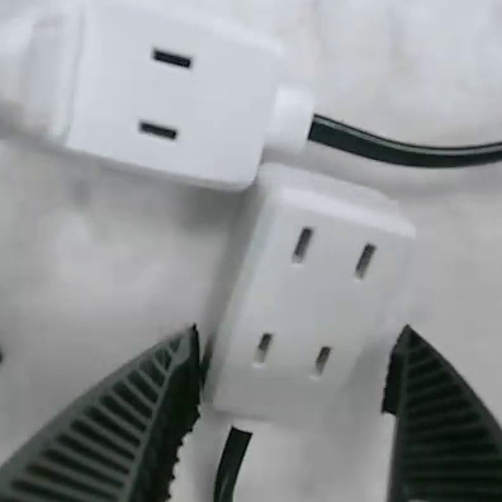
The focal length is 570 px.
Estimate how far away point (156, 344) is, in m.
0.12
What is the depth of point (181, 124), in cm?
9.2
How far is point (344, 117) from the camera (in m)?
0.11
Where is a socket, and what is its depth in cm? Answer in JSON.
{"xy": [315, 278], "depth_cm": 9.5}
